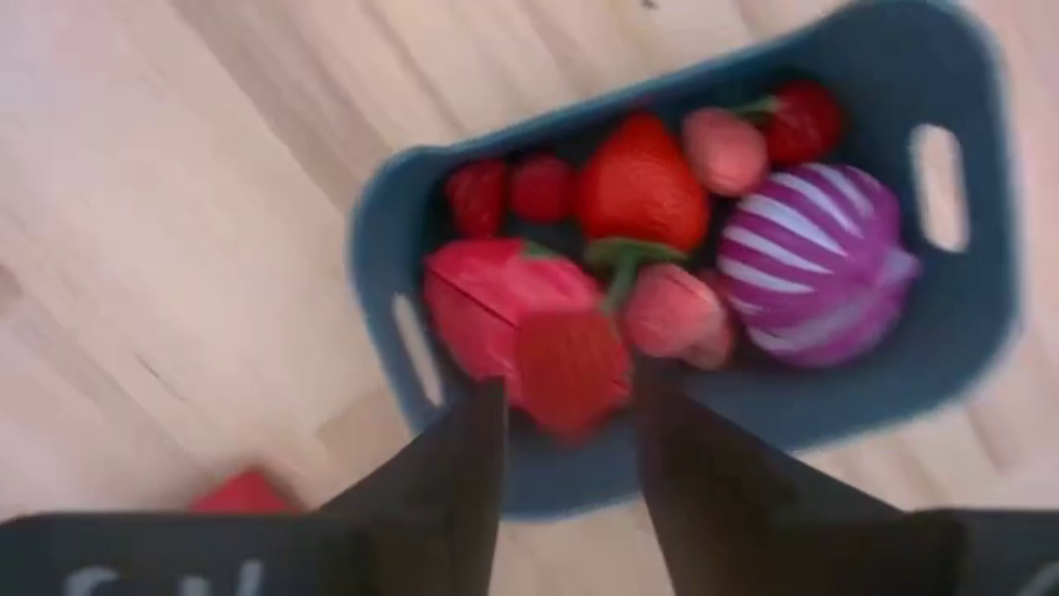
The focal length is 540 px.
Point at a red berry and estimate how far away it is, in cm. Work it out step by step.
Location: (475, 187)
Opposite edges: (449, 198), (503, 198)
Size in pixels = 503 - 449 = 54 px
Real size: about 1.6 cm
Distance = focal length * real size / size in pixels = 540 * 1.6 / 54 = 16.0 cm
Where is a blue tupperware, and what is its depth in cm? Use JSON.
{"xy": [899, 52], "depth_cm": 12.8}
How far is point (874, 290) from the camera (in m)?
0.144
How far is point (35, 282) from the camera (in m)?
0.191
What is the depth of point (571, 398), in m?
0.153
